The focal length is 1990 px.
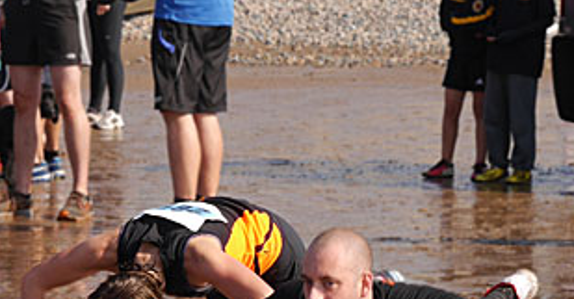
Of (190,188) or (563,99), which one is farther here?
(563,99)

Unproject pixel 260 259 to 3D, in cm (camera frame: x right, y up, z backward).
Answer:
(-9, -37, -670)

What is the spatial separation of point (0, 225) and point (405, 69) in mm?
11894

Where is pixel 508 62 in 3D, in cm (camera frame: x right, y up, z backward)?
(138, 54, -1243)

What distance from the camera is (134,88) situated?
19.9 m

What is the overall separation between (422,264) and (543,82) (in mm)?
11316

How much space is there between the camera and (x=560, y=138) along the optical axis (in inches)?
610

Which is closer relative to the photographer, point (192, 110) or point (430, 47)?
point (192, 110)

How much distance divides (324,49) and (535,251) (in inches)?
565

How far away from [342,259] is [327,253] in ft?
0.15

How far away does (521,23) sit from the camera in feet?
40.6

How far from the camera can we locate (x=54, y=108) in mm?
12089

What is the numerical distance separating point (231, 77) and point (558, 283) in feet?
41.0

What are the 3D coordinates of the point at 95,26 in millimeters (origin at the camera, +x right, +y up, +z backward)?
(-1516, 971, -15782)

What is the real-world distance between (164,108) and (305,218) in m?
1.22

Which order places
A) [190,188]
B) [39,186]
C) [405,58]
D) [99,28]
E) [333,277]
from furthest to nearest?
[405,58] > [99,28] > [39,186] > [190,188] > [333,277]

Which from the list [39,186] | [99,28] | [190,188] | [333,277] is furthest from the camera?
[99,28]

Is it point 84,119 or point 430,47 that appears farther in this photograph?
point 430,47

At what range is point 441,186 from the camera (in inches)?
491

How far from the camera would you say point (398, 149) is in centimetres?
1472

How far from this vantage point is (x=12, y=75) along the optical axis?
10827 millimetres

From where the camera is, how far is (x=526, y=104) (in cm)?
1245

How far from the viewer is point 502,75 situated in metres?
12.5
